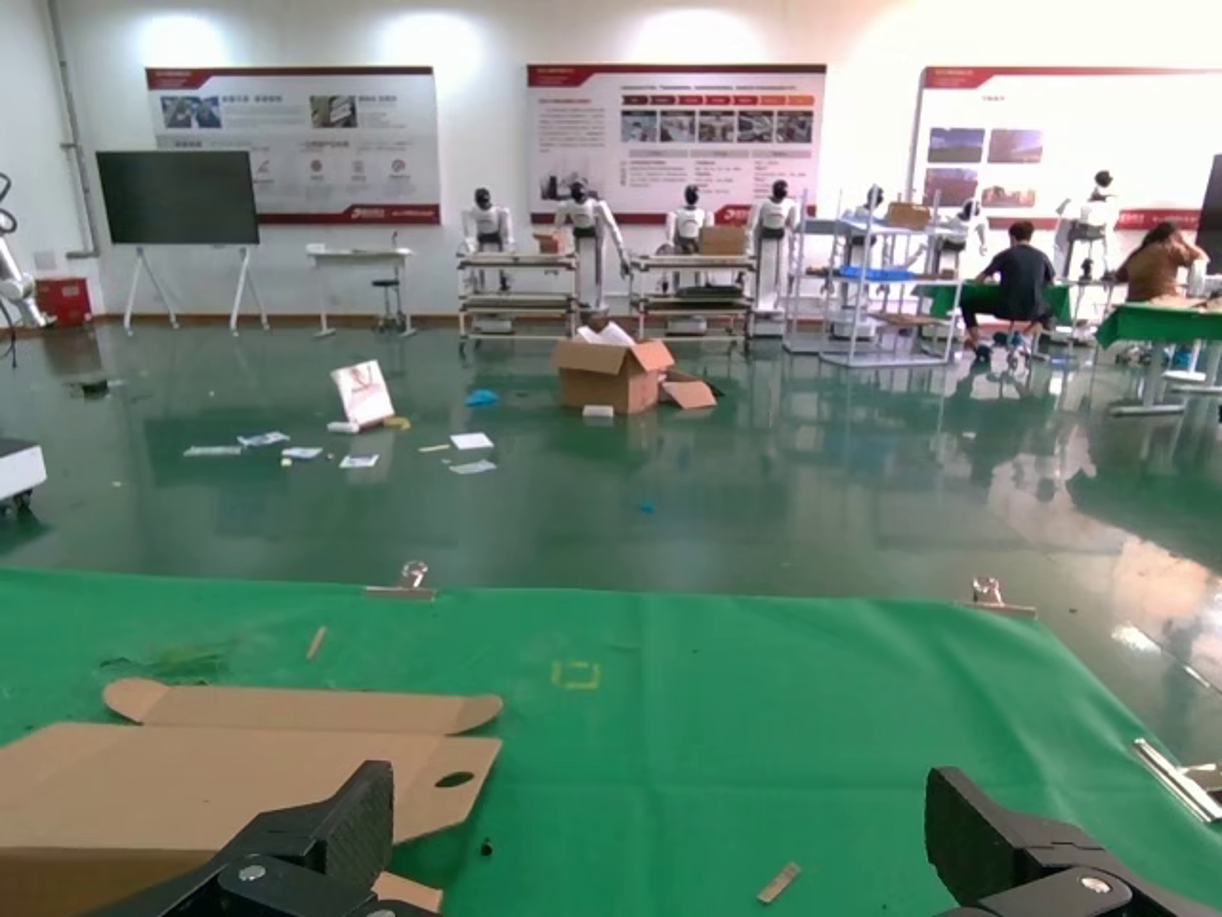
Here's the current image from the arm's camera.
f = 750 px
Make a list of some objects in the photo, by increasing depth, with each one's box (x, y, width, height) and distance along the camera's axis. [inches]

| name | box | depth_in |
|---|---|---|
| open brown cardboard box | [0, 678, 502, 239] | 16.3 |
| metal binder clip | [365, 560, 70, 42] | 30.9 |
| open brown cardboard box | [552, 338, 122, 77] | 173.1 |
| open brown cardboard box | [661, 369, 57, 42] | 190.3 |
| white humanoid robot | [1054, 170, 65, 111] | 254.0 |
| white metal cart | [458, 252, 121, 101] | 270.6 |
| black display screen | [97, 151, 163, 94] | 273.7 |
| white wall poster | [145, 67, 296, 157] | 273.7 |
| white metal cart | [630, 254, 126, 90] | 276.7 |
| red box | [36, 277, 56, 50] | 276.8 |
| white humanoid robot | [664, 185, 50, 105] | 283.4 |
| white humanoid robot | [747, 180, 53, 131] | 284.3 |
| white humanoid robot | [554, 181, 76, 130] | 284.3 |
| white humanoid robot | [464, 187, 52, 105] | 284.9 |
| black stool | [372, 277, 35, 55] | 295.4 |

